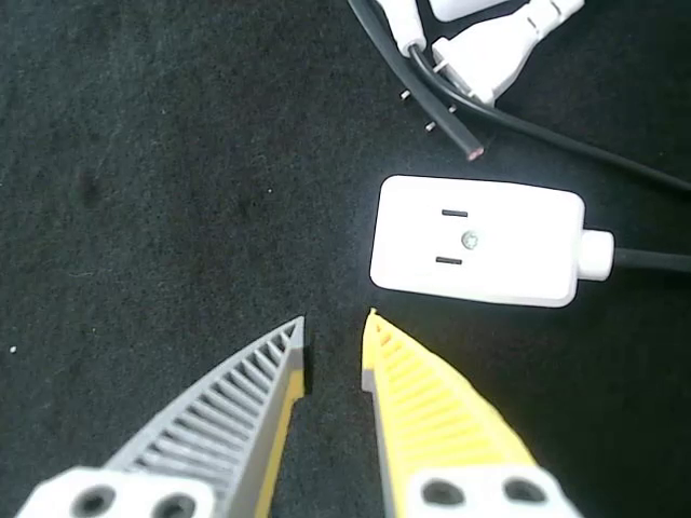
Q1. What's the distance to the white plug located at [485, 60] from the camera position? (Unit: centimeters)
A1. 13.4 cm

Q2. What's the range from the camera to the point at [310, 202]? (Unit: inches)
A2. 6.1 in

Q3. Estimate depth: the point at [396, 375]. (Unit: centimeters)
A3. 10.9 cm

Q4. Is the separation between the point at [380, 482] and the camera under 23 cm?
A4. Yes

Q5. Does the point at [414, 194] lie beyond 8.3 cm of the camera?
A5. Yes

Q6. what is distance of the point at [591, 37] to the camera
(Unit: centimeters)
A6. 13.7 cm

